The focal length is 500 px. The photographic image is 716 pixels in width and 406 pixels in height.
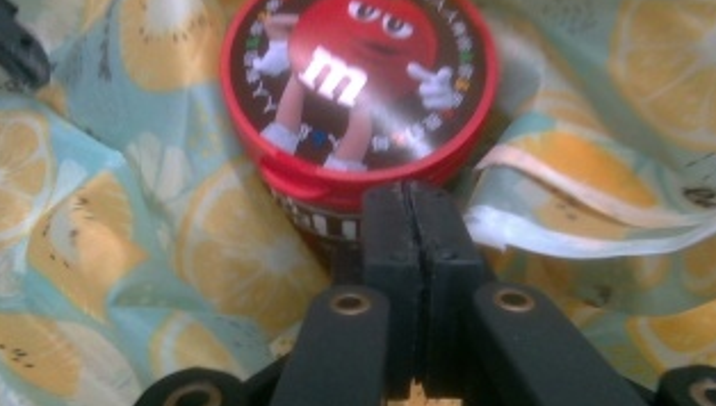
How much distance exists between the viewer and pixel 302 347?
0.200 feet

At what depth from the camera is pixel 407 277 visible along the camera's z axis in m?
0.074

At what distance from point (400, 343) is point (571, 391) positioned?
0.092 feet

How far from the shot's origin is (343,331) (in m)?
0.064

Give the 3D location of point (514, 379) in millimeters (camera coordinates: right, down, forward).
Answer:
(18, 20, 56)

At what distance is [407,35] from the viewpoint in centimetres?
12.9

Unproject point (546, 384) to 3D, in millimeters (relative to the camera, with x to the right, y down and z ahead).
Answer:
(20, 19, 54)

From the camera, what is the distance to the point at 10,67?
136 mm

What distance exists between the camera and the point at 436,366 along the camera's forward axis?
0.077 metres

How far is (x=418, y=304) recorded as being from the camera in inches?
2.99

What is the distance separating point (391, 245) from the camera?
0.078 metres

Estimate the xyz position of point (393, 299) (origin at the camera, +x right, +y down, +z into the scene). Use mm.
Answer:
(5, 15, 75)

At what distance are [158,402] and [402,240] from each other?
0.041 meters

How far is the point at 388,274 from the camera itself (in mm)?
75
